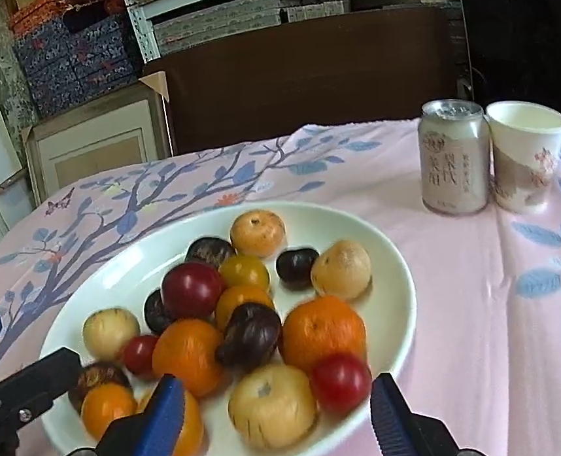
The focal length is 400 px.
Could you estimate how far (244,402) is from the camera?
17.4 centimetres

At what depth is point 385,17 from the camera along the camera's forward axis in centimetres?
93.8

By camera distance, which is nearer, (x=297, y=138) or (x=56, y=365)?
(x=56, y=365)

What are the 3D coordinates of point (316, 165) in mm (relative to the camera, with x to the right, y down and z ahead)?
(42, -74, 469)

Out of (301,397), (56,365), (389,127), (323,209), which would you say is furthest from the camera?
(389,127)

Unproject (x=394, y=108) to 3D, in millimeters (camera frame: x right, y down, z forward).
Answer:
(309, -331, 1043)

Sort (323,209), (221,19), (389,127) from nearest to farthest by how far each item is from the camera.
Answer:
(323,209) < (389,127) < (221,19)

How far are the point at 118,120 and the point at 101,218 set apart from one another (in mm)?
828

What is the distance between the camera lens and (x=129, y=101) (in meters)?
1.163

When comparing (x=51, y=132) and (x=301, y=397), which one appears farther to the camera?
(x=51, y=132)

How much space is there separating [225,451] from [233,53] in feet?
3.594

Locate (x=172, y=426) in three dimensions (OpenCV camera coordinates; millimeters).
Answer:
(-31, 56, 101)

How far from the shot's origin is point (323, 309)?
205 mm

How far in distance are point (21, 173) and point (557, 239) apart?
1665mm

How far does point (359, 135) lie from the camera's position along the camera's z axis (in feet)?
1.694

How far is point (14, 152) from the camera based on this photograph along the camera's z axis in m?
1.321

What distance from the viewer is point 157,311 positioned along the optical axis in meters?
0.264

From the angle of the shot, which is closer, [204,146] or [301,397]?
[301,397]

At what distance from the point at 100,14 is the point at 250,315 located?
1.587 m

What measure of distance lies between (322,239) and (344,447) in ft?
0.554

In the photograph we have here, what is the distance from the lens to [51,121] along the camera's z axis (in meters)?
1.248

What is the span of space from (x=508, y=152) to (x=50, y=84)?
5.173 feet

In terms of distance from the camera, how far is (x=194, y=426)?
180mm
